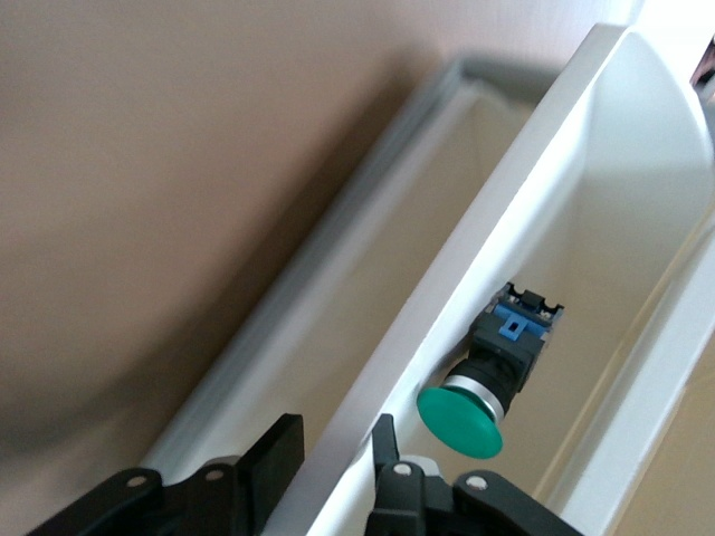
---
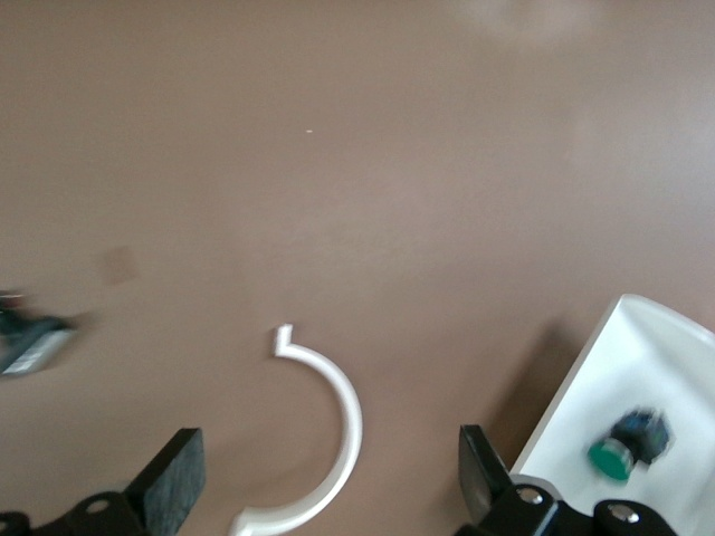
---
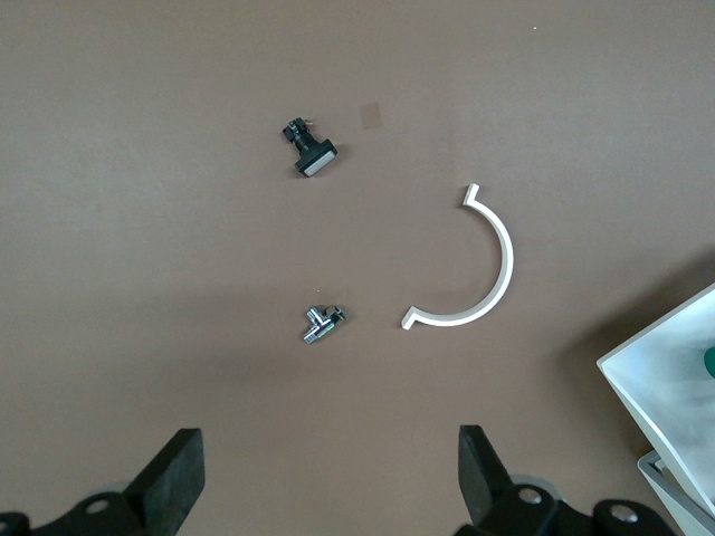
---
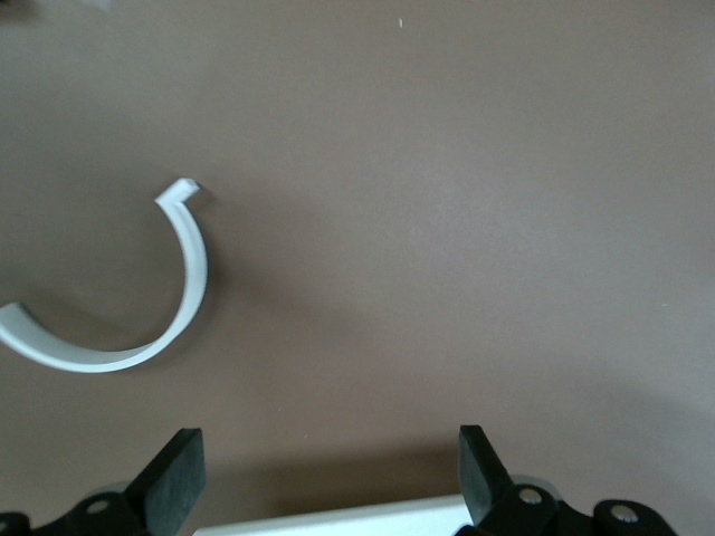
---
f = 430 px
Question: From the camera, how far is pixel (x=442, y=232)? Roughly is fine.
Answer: 14 inches

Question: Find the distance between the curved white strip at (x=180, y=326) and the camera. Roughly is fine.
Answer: 13 inches

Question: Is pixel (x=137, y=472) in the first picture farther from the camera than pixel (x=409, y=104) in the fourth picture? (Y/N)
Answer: N

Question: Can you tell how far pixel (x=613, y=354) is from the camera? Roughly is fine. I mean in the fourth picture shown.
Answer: 15 inches

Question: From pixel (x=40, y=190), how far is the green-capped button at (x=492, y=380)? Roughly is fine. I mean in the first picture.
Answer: 7 inches

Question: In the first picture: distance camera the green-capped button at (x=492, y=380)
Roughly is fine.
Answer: 7 inches

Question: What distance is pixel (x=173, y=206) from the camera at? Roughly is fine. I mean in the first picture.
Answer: 6 inches

